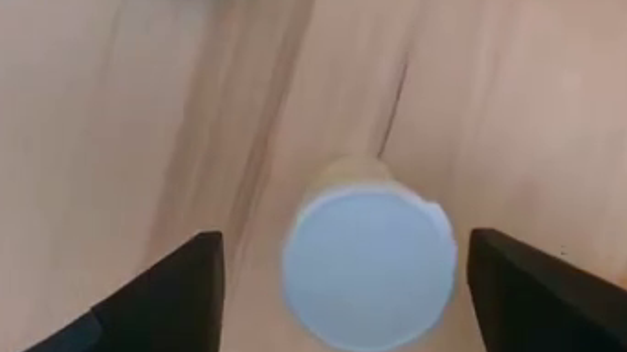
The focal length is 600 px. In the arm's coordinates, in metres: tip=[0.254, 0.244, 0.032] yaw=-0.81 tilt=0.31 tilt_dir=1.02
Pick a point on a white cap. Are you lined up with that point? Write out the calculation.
White cap: pixel (367, 257)
Where the gripper would land: (352, 262)
Gap right in the picture ~ 0.002 m
Gap up in the picture ~ 0.006 m
Picture right, in the arm's axes = (cos(yaw), sin(yaw)) = (cos(-0.81), sin(-0.81)) = (0.689, -0.724)
Picture up, in the arm's axes = (-sin(yaw), cos(yaw)) = (0.724, 0.689)
Move = gap right * picture right + gap up * picture up = 0.002 * (0.689, -0.724) + 0.006 * (0.724, 0.689) = (0.006, 0.003) m
New position = tip + move = (0.254, 0.244) + (0.006, 0.003) = (0.260, 0.247) m
Distance to move = sqrt(0.006**2 + 0.003**2) = 0.007 m
Lined up (within 0.02 m)? 0.007 < 0.02, so yes
